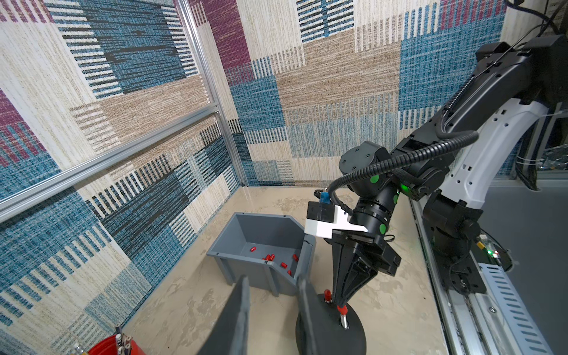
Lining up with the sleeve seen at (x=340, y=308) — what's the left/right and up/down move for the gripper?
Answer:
10.3 cm to the right, 23.3 cm down.
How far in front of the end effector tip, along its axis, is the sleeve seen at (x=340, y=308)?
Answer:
12.6 cm.
